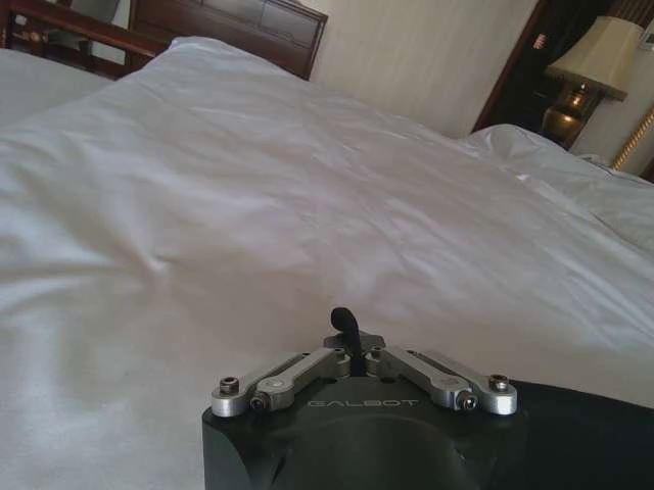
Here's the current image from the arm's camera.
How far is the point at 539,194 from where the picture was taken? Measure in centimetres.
The point at 539,194 sits about 95 cm away.

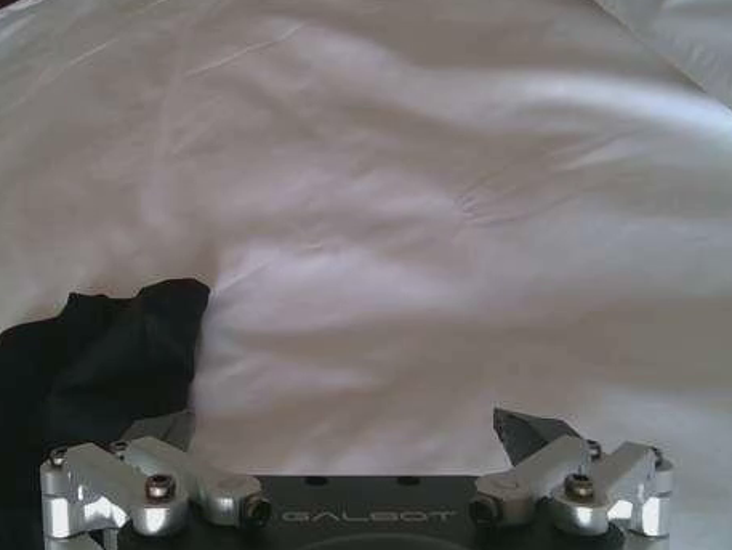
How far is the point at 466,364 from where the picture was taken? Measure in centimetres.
The point at 466,364 sits about 32 cm away.

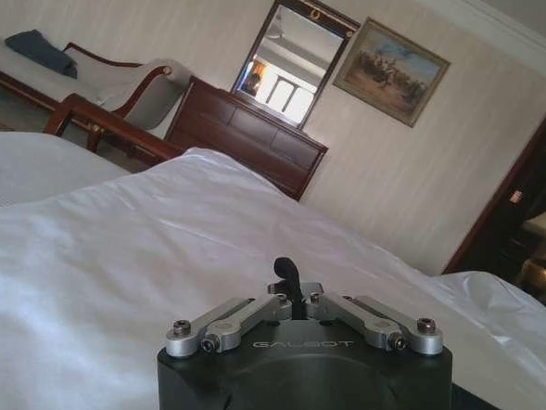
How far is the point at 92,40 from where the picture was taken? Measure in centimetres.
The point at 92,40 sits about 312 cm away.

